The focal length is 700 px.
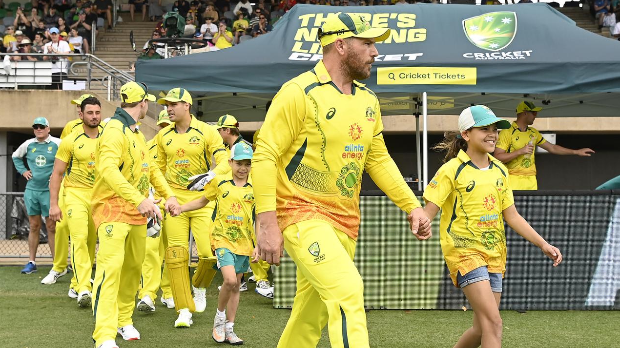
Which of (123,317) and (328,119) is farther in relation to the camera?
(123,317)

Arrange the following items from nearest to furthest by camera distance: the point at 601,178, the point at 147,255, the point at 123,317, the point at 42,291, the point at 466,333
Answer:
the point at 466,333, the point at 123,317, the point at 147,255, the point at 42,291, the point at 601,178

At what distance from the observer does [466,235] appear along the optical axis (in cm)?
493

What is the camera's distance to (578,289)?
796 centimetres

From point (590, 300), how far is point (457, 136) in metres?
3.67

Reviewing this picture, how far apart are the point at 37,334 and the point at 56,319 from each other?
0.77 m

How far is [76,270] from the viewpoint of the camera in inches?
330

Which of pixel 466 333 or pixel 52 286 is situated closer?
pixel 466 333

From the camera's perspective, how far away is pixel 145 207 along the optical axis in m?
5.40

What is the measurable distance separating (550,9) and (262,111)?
516 cm

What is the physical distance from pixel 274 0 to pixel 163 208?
18.0m

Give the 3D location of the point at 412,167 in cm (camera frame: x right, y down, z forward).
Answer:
(303, -18, 2066)

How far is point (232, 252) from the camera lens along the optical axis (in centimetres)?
653

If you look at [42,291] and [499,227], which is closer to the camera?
[499,227]

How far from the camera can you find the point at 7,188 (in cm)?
2015

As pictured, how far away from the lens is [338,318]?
139 inches

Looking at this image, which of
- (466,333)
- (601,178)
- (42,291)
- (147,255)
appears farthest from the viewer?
(601,178)

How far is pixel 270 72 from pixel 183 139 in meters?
1.42

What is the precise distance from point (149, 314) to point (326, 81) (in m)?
4.85

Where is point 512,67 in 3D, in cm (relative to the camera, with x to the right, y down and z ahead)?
(244, -128, 841)

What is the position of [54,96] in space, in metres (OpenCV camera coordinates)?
(-6.78, -2.06, 18.54)

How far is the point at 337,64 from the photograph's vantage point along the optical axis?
4.02 meters

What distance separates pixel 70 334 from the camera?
22.4 ft
